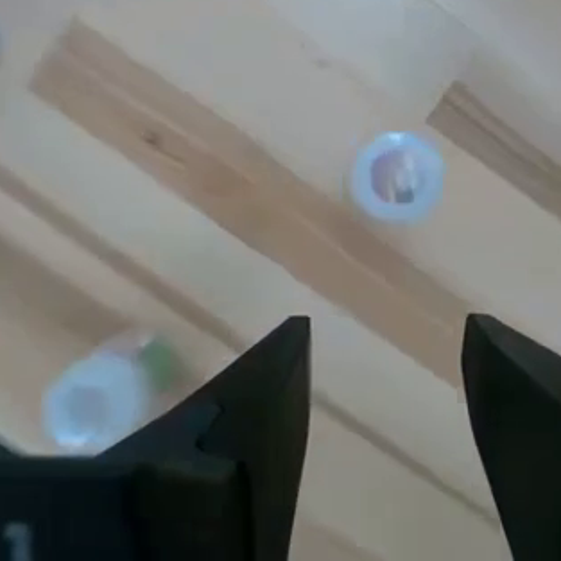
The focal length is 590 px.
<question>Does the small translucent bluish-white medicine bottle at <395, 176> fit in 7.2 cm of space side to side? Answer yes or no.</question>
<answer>yes</answer>
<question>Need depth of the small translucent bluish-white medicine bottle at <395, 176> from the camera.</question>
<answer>0.265 m</answer>
